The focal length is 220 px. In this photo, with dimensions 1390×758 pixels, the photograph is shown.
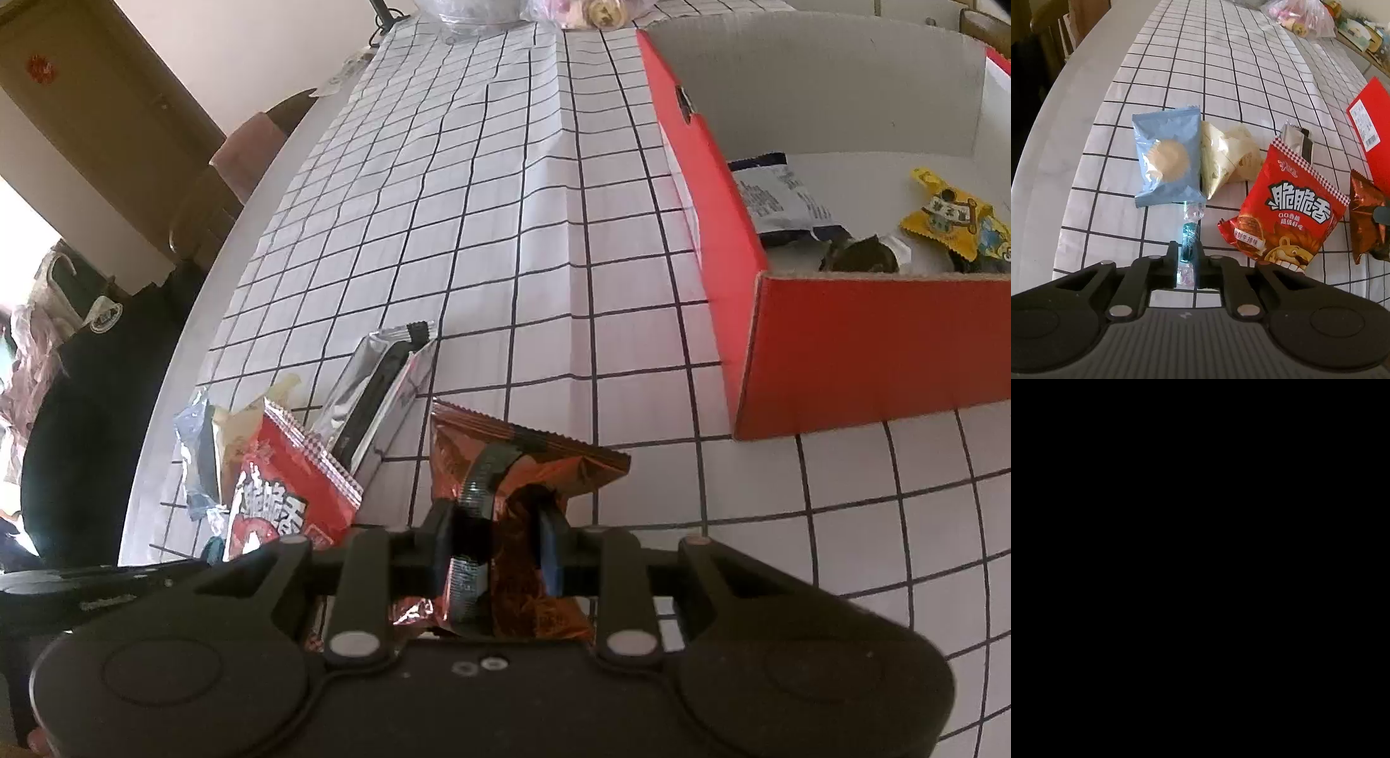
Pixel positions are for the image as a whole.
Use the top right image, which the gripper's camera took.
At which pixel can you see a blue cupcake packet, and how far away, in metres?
[1166,154], 0.175 metres

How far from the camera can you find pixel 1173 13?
377 mm

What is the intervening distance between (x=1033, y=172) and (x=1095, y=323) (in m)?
0.196

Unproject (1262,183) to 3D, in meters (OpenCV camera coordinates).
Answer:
(0.051, -0.005, 0.175)

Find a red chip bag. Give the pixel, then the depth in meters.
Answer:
(1286, 206), 0.172 meters

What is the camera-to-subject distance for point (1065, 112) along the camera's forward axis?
0.689 feet

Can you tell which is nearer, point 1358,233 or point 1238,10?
point 1358,233

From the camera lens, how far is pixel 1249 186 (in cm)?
21.9

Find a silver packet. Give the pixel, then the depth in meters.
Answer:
(1297, 138), 0.235 meters

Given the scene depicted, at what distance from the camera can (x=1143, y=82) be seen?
0.252m

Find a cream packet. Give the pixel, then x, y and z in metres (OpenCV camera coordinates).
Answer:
(1224, 154), at (0.021, -0.029, 0.181)

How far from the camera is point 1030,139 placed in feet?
0.612

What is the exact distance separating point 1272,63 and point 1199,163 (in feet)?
1.017

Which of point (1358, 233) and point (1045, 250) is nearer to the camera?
point (1045, 250)

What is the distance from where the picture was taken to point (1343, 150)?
287 mm

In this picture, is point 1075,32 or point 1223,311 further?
point 1075,32

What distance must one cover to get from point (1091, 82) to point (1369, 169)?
0.453 m

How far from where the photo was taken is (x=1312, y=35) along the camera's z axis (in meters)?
0.481

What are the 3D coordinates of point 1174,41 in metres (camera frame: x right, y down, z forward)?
(-0.039, -0.255, 0.312)

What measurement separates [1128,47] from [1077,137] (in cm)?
19.4

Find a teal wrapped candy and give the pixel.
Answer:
[1188,239]

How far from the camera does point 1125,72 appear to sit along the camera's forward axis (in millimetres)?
255
